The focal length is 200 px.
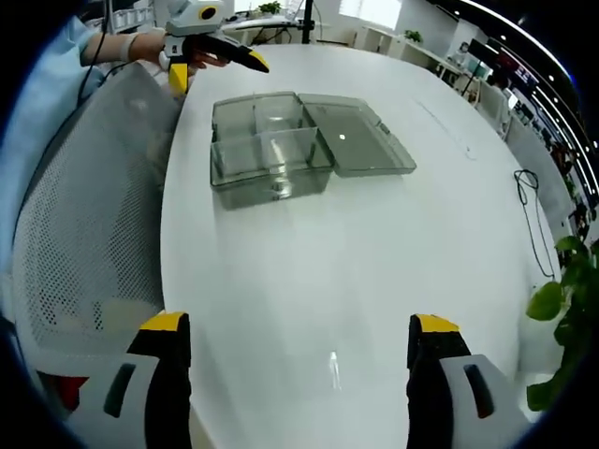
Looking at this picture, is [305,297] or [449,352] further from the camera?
[305,297]

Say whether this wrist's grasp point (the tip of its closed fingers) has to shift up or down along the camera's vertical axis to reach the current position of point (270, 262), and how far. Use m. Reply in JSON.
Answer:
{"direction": "up", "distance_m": 0.031}

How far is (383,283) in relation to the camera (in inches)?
7.02

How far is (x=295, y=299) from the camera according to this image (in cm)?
16.7

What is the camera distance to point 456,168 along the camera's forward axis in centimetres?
27.3

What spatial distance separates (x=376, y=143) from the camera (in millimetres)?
230

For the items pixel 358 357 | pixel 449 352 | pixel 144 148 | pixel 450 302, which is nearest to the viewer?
pixel 449 352

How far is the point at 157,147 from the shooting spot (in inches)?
10.05

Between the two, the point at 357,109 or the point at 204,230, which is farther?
the point at 357,109

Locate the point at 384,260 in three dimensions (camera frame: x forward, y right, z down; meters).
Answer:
(0.189, 0.086, 0.032)

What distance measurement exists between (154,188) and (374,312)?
1.108ft

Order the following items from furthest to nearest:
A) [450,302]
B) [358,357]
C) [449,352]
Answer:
[450,302] → [358,357] → [449,352]

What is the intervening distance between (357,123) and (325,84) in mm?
198

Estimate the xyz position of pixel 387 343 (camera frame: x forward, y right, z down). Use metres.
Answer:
(0.153, 0.084, 0.110)

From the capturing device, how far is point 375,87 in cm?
37.8

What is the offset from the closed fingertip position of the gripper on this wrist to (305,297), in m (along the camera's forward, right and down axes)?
(0.043, 0.001, -0.001)

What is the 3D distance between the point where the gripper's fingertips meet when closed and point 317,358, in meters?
0.056

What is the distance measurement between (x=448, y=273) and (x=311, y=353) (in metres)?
0.183

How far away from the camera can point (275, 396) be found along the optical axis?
12.7 cm

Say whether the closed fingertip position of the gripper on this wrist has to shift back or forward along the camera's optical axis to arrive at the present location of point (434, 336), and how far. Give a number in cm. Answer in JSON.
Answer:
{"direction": "back", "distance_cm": 5.6}

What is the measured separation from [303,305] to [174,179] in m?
0.217

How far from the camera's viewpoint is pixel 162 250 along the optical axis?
174 millimetres

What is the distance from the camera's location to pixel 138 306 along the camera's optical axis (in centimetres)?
14.5

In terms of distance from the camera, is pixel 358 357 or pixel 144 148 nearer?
pixel 358 357

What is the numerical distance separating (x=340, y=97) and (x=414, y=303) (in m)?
0.307

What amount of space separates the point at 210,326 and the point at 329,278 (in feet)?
0.393

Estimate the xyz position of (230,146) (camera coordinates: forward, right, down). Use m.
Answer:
(0.180, -0.071, -0.084)
